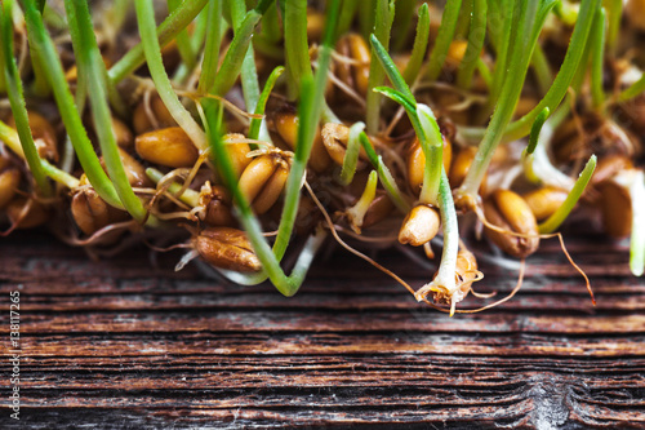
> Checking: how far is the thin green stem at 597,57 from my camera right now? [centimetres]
~8.8 cm
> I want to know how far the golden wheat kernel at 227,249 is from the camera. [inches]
~3.1 in
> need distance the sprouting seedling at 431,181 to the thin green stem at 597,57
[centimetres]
~2.4 cm
